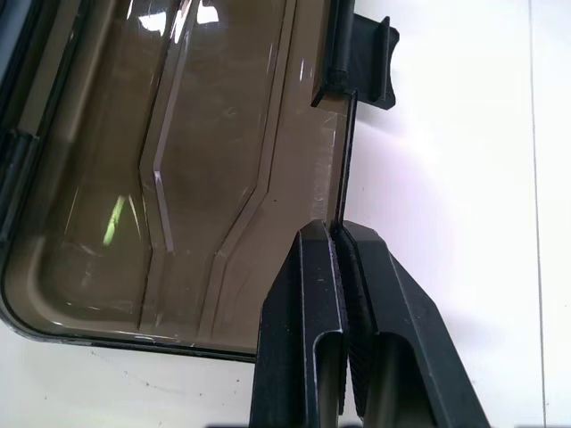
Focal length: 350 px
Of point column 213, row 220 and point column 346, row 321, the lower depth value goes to point column 346, row 321.
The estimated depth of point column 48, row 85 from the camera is 0.11 metres.
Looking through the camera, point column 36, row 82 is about 0.10 metres away.
